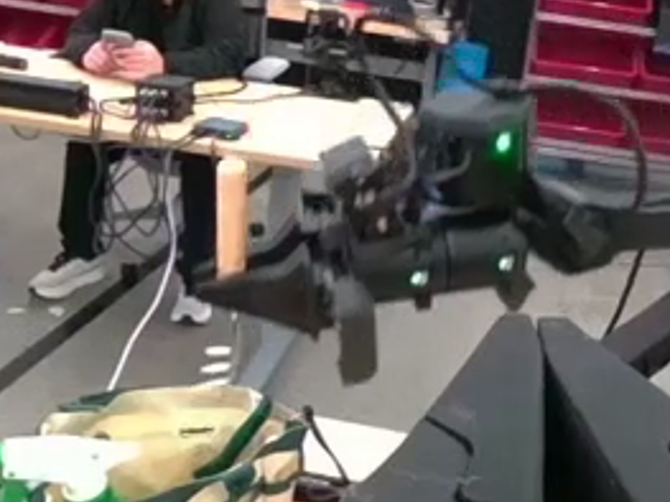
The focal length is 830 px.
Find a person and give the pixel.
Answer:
[151, 34]

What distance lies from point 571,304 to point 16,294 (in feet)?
6.772

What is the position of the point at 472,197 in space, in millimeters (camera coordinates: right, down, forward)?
(88, -34, 516)

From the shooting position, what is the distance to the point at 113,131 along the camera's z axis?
2.086 meters

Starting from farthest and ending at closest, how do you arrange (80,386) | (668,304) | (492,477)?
1. (80,386)
2. (668,304)
3. (492,477)

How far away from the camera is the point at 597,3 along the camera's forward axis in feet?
13.691

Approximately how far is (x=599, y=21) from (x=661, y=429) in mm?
4495

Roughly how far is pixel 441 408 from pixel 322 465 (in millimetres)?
746

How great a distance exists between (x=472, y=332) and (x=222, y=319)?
874 mm

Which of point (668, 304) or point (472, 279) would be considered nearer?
point (472, 279)

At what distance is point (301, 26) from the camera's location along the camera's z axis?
4.366m

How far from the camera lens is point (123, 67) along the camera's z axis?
2400 mm

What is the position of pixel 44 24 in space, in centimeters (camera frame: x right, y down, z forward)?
(-162.2, -129.4, 492.4)

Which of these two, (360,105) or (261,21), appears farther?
(261,21)

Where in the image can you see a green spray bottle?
(59, 475)

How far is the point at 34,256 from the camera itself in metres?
3.260

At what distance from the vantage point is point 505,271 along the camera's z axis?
21.31 inches

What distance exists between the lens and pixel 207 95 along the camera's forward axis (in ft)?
8.034

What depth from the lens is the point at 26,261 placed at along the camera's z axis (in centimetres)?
321.1
